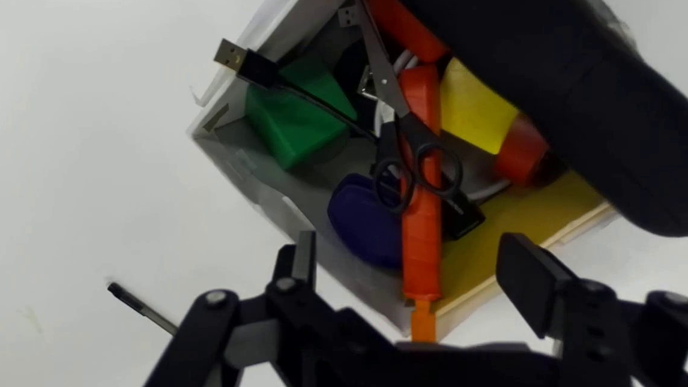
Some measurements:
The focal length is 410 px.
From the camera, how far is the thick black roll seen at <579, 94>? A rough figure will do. 165 mm
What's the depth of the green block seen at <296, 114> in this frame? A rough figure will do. 234 mm
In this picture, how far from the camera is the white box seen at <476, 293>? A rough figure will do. 226 mm
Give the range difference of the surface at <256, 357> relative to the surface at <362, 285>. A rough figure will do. -136 mm
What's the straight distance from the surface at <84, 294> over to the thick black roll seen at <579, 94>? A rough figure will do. 473 mm
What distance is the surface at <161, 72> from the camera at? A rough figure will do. 322 mm
